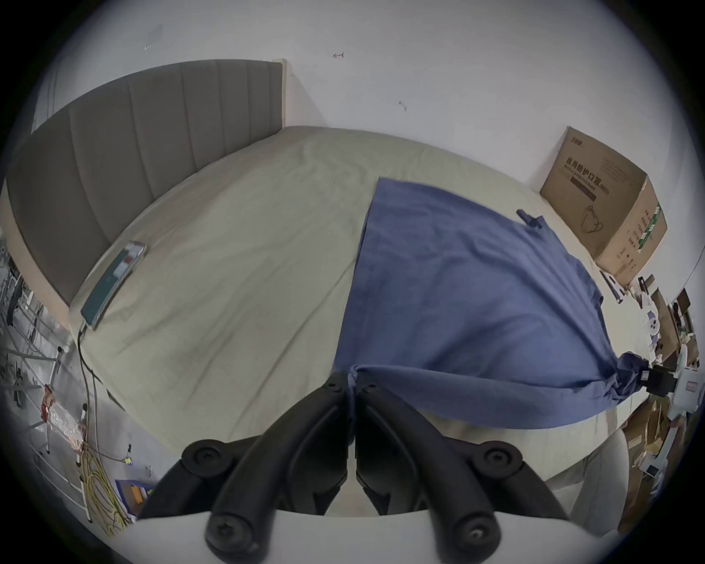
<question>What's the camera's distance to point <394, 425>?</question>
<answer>~61 mm.</answer>
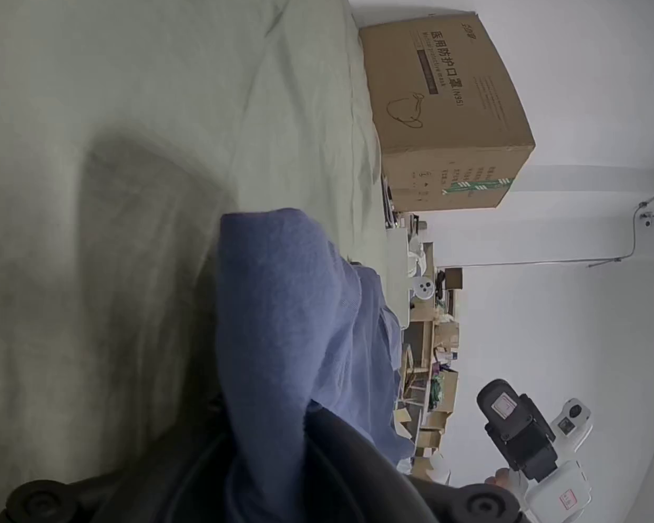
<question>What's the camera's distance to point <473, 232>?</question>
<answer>~2979 mm.</answer>
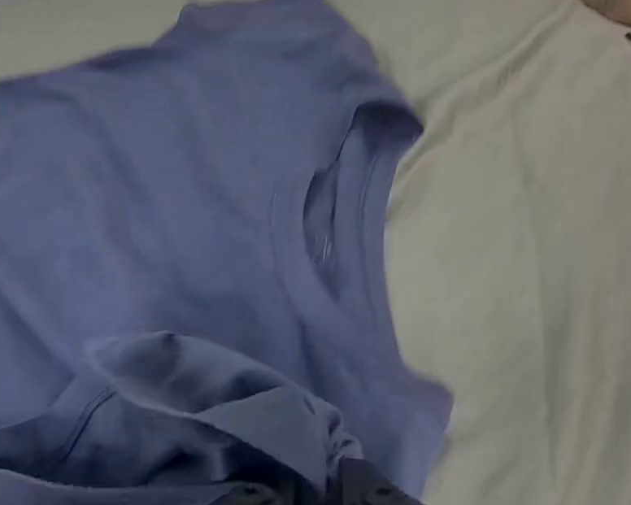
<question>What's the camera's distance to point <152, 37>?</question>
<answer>~469 mm.</answer>
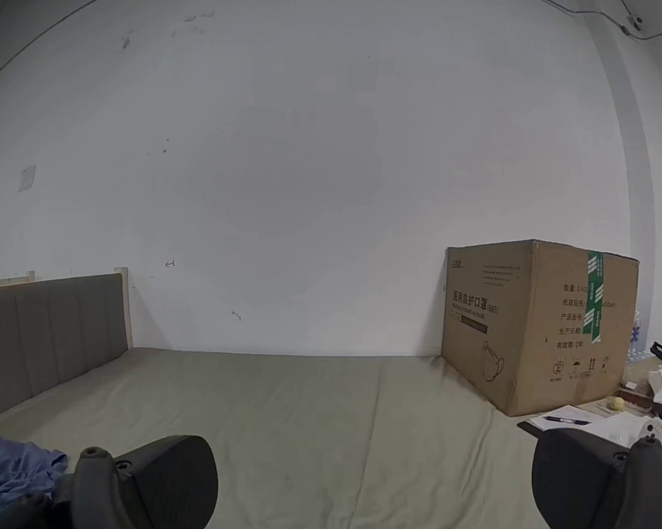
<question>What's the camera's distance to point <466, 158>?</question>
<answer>~1193 mm.</answer>
